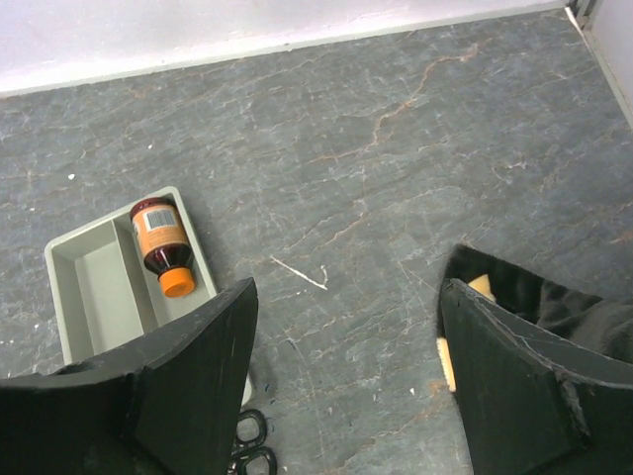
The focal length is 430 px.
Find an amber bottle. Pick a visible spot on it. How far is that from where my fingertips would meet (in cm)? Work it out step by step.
Where the fingertips would meet: at (348, 287), depth ≈ 15.0 cm
Amber bottle: at (155, 218), depth ≈ 41.4 cm
Forward = object depth - fingertip depth = 41.4 - 15.0 = 26.4 cm
Right of the fingertips ≈ -19.0 cm
Down from the fingertips ≈ -3.7 cm
Distance = √(forward² + right² + down²) = √(26.4² + (-19.0)² + (-3.7)²) = 32.7 cm
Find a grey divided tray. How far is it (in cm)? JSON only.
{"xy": [112, 304], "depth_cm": 42.7}
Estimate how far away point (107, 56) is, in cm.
56.6
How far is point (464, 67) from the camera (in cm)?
51.6
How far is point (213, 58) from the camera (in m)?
0.563
